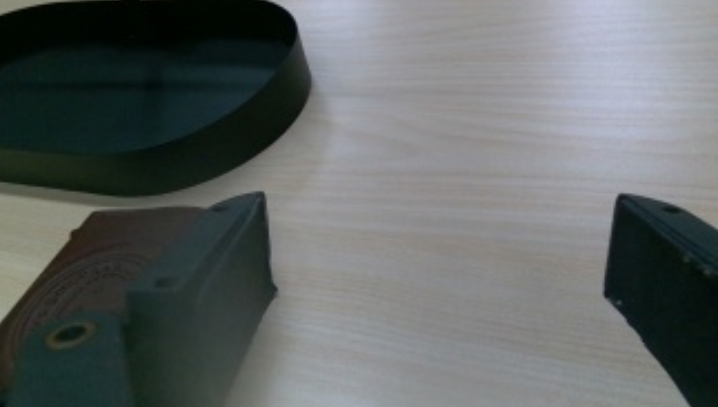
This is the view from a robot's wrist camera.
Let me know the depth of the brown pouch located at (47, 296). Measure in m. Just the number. 0.179
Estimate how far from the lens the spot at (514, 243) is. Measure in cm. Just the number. 18.5
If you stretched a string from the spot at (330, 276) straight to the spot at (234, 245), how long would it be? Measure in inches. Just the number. 4.3
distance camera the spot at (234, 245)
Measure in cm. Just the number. 8.7
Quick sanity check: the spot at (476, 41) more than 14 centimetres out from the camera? Yes.
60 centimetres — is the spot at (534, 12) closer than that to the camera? Yes.
